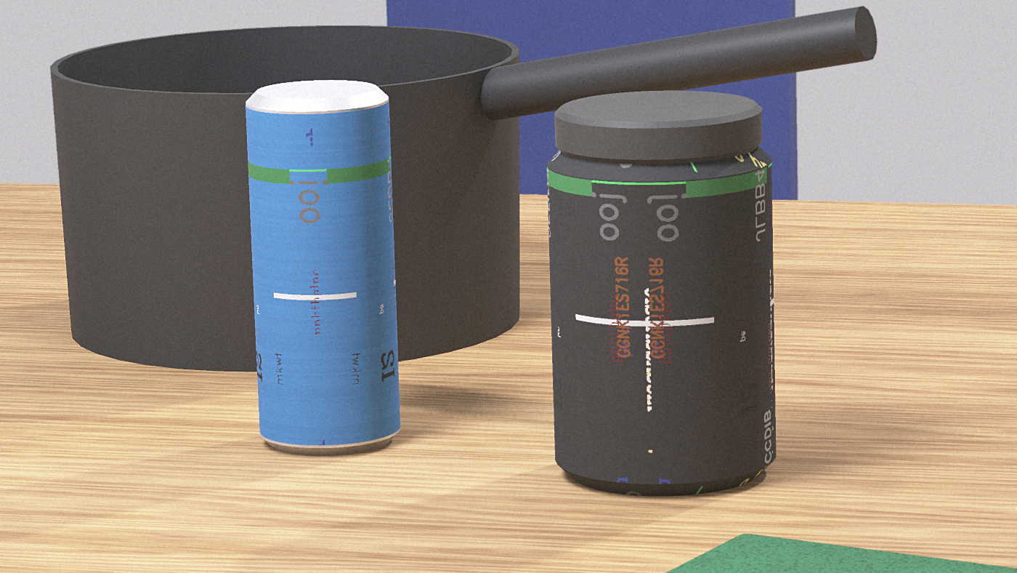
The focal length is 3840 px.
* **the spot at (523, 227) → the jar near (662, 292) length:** 1.7 feet
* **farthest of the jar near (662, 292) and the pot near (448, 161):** the pot
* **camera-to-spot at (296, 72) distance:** 5.7 feet
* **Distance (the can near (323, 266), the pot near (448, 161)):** 0.6 feet
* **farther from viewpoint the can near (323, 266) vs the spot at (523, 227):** the spot at (523, 227)
